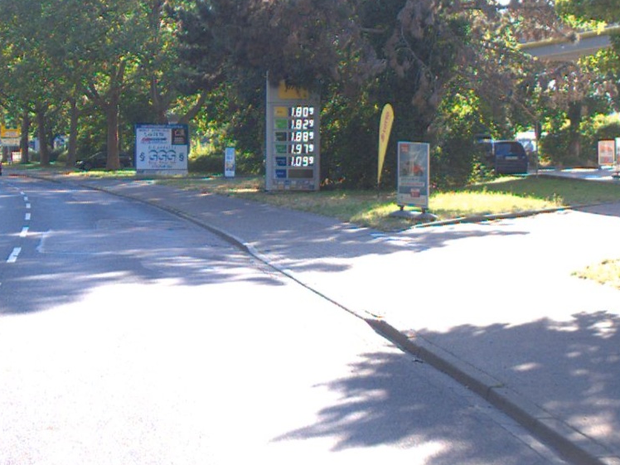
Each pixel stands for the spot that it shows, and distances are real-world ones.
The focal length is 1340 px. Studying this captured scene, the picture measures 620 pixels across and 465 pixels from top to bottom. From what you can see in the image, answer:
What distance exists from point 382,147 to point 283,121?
971cm

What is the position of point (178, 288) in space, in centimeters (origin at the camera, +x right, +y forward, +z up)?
(-151, 1535, -61)

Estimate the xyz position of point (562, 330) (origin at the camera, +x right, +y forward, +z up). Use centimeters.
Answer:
(207, 1145, -76)

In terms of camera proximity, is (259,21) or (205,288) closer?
(205,288)

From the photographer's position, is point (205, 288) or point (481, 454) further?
point (205, 288)

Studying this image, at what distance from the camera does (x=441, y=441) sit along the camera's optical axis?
7.40 metres

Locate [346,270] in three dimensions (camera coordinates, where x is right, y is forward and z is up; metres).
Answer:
(0.49, 18.29, -0.49)

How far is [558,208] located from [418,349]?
21.6 metres

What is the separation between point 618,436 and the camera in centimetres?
740

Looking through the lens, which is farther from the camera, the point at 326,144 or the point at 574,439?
the point at 326,144

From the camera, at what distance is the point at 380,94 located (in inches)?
1530

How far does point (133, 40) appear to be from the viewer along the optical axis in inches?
2796

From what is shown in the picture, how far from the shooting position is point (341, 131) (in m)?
44.4

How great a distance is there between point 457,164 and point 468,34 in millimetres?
9087

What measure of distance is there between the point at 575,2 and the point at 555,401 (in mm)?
9563

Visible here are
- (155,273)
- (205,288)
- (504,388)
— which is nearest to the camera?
(504,388)

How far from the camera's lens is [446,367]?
10.3 metres

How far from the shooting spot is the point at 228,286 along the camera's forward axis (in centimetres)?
1584

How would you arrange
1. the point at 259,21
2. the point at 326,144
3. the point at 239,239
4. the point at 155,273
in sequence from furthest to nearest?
the point at 326,144 → the point at 259,21 → the point at 239,239 → the point at 155,273

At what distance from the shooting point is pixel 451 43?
3817cm

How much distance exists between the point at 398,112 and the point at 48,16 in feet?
133

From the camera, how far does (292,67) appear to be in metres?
43.2

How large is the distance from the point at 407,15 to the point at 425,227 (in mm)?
10548
